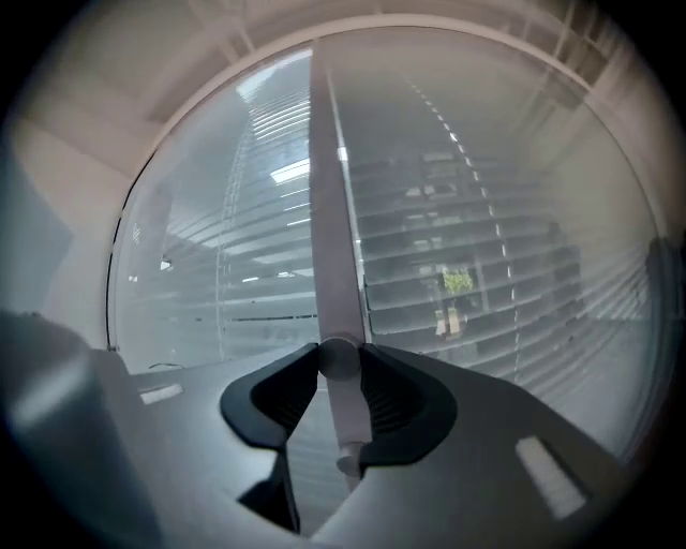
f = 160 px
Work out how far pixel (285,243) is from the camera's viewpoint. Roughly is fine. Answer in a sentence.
The depth of pixel (285,243) is 0.17 m.
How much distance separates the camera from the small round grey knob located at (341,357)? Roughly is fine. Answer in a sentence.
The distance between the lens and the small round grey knob located at (341,357) is 0.10 m.
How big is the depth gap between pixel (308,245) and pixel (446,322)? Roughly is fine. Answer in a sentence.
Compared with pixel (446,322), pixel (308,245) is farther from the lens by 0.05 m.
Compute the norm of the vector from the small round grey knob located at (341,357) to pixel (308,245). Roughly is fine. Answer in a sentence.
Measured point to point, the small round grey knob located at (341,357) and pixel (308,245) are 0.11 m apart.
